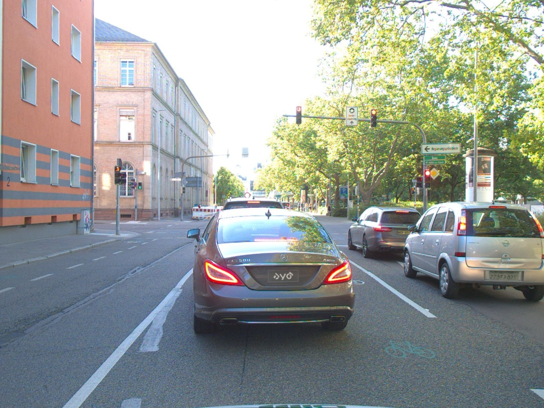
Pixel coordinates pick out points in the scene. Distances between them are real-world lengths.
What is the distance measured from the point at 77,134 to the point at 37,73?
15.5ft

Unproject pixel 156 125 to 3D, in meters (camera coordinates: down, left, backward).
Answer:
(-6.38, 9.85, -46.71)

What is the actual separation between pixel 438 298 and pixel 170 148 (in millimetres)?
46896

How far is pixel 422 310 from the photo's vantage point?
26.5 ft

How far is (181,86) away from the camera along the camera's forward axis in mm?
57530

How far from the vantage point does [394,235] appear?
15417 mm

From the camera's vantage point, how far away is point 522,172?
53.8 metres

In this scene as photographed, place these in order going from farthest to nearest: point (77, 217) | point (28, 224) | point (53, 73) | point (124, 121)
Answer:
point (124, 121) > point (77, 217) > point (53, 73) > point (28, 224)

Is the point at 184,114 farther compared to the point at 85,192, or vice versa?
the point at 184,114

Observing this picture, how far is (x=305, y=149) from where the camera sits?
6730cm

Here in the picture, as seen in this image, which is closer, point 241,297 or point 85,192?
point 241,297

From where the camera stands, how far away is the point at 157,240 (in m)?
23.1

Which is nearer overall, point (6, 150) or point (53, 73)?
point (6, 150)

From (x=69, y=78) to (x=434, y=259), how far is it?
62.8 ft

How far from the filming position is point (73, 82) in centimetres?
2436

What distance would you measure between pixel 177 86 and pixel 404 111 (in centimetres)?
2378

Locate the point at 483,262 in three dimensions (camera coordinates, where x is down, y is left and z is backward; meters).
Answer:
(0.91, -3.46, -8.95)

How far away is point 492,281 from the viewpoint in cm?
889

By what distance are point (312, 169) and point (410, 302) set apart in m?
65.8

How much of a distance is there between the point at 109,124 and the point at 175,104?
13.0m

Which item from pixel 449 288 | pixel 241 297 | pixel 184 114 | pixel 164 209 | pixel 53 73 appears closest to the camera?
pixel 241 297

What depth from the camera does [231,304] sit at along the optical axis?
5626mm

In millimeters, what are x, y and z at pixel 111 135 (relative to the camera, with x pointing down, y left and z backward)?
(-5213, 12872, -44106)
